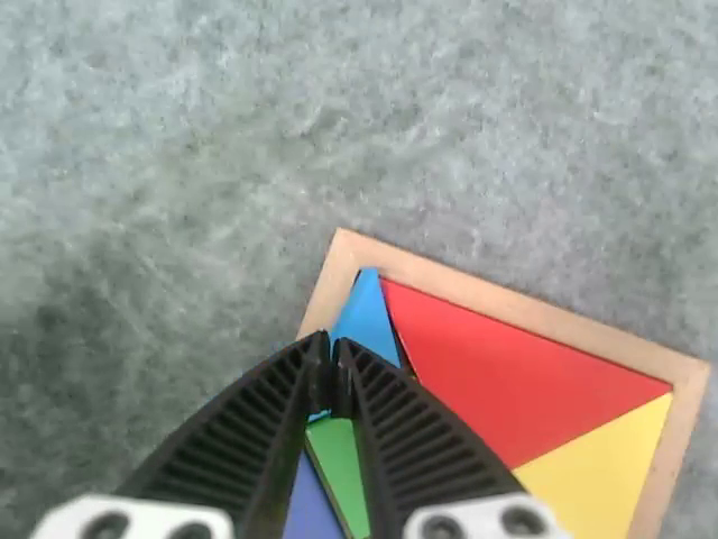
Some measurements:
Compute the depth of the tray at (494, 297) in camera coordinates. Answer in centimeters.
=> 15.1 cm.
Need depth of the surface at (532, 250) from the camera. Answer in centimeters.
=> 15.8 cm.
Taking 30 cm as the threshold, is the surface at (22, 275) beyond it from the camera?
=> No.
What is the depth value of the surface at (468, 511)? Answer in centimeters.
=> 7.3 cm.
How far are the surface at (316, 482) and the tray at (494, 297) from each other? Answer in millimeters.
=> 74 mm.
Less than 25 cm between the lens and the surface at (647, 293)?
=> Yes.
